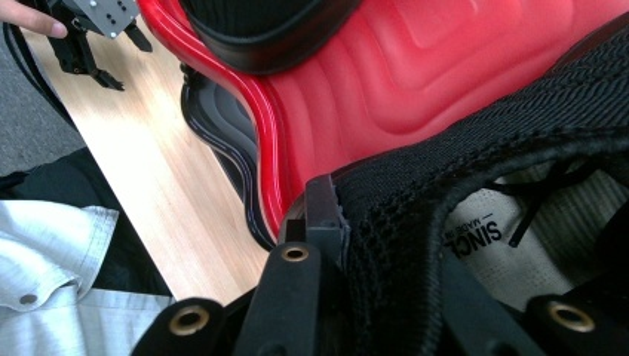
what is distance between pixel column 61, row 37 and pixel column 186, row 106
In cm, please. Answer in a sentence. The estimated distance from pixel column 186, row 106 to pixel column 61, row 37 is 14.7cm.
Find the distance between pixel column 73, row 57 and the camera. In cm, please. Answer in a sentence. Along the camera's viewing axis, pixel column 73, row 57 is 38.0cm out.
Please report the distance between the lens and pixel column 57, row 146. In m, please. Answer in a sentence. Along the camera's viewing axis, pixel column 57, row 146 is 0.984m out.
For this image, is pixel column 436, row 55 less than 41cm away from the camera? yes
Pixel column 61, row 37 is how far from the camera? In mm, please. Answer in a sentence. Measured from the camera, pixel column 61, row 37 is 359mm away.
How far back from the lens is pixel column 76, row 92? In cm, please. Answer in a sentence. The z-distance from the camera to pixel column 76, row 92 is 47.2cm.
